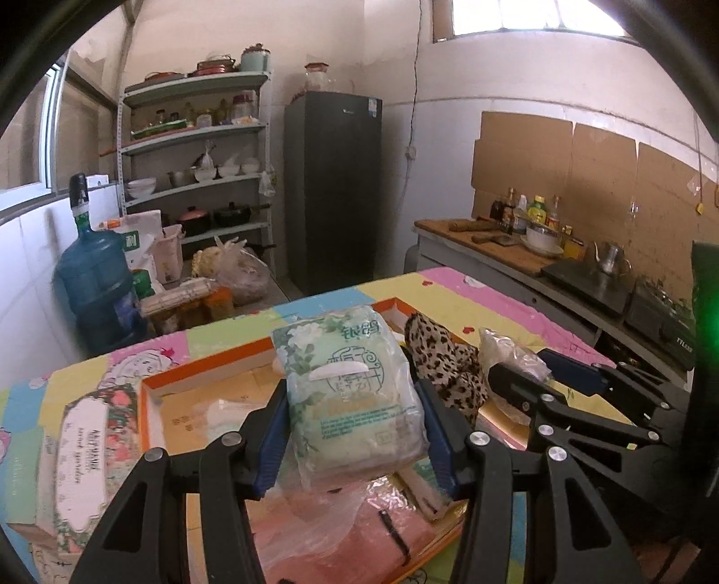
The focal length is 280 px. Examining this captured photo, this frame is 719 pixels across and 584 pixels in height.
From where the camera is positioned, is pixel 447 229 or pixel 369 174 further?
pixel 369 174

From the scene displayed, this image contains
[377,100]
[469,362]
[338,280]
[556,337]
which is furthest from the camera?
[338,280]

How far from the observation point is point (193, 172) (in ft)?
4.459

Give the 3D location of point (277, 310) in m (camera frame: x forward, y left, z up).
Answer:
(0.366, 0.107, 0.003)

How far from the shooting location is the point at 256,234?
179.8 cm

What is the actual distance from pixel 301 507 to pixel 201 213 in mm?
1931

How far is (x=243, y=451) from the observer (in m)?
0.072

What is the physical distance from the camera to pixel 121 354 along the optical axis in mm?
259

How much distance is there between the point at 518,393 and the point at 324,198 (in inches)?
68.98

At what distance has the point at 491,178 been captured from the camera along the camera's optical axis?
123.3 cm

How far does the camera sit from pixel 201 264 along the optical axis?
0.979 meters

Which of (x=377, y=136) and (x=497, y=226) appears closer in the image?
(x=497, y=226)

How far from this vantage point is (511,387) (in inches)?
5.23

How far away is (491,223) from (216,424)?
4.207 ft

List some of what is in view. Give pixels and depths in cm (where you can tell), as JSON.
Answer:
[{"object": "green-and-white tissue pack", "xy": [346, 360], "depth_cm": 11.4}, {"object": "shelf", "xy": [198, 135], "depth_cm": 125.7}, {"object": "floral tissue box", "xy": [86, 449]}, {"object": "leopard-print cloth", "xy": [445, 364], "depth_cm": 18.8}, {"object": "dark fridge", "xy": [333, 189], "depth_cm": 165.8}, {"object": "orange-rimmed tray", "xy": [211, 364], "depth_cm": 22.9}]

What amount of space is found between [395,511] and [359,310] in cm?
10.8

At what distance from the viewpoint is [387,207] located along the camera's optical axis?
2026mm

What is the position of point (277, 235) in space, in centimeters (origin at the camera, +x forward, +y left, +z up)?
(201.4, 60.9, 59.9)
